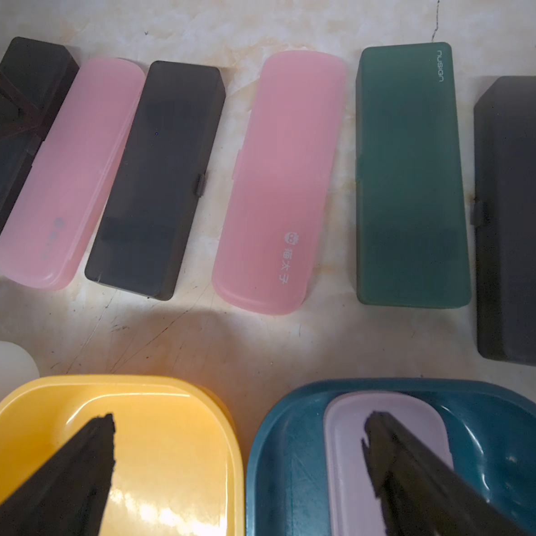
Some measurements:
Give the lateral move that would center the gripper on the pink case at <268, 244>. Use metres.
right 0.020 metres
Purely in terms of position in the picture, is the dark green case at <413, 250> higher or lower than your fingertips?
higher
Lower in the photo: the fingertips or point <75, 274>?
the fingertips
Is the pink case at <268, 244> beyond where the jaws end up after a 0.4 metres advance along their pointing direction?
no
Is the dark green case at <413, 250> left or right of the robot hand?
right
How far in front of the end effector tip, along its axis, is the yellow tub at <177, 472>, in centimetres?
7.7 centimetres
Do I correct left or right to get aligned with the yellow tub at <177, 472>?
left
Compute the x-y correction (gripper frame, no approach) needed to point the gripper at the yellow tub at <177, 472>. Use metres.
left 0.048 metres, down 0.140 metres
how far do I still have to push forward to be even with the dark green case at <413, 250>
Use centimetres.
14.3 centimetres
